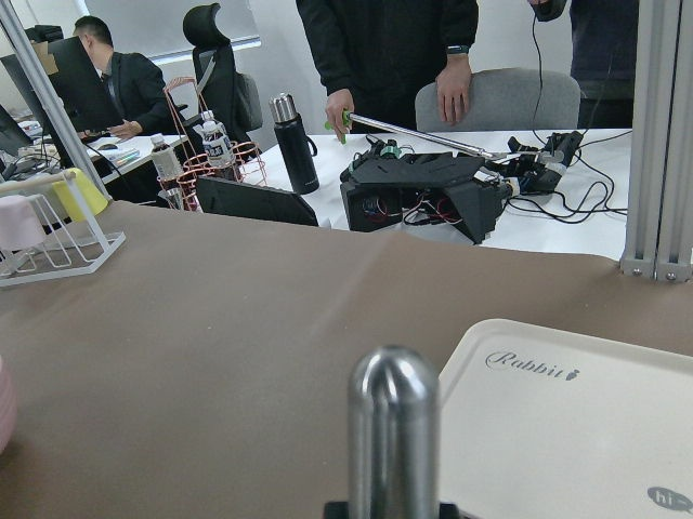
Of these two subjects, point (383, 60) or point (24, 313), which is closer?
point (24, 313)

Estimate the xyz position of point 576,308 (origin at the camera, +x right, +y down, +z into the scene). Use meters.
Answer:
(0.252, 0.056, 0.552)

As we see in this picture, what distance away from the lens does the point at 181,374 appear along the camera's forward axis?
0.619 metres

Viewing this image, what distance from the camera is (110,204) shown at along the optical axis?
1.241 meters

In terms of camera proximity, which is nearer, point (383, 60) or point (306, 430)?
point (306, 430)

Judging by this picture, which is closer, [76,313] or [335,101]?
[76,313]

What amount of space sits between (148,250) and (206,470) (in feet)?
1.884

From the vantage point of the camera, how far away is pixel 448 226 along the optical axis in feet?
3.181

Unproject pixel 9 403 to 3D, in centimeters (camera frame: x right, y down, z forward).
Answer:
(-37.0, 16.0, 54.5)

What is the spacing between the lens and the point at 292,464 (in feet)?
1.535

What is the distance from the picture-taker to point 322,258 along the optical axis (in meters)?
0.774

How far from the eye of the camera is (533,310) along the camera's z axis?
56.6 cm

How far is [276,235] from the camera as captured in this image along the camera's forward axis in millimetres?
881

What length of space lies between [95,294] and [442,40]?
115.9 cm

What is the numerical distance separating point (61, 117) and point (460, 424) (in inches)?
45.99

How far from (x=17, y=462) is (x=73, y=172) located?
1.776 feet

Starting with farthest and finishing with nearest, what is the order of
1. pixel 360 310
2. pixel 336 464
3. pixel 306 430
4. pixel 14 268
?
1. pixel 14 268
2. pixel 360 310
3. pixel 306 430
4. pixel 336 464

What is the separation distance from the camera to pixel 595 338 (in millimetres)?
500

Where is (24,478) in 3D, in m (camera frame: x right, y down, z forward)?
(-0.346, 0.236, 0.532)

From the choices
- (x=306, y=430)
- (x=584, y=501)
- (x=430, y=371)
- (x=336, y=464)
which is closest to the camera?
(x=430, y=371)

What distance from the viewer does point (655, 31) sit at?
17.30 inches

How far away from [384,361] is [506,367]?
427 millimetres

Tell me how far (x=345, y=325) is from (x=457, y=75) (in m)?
1.040
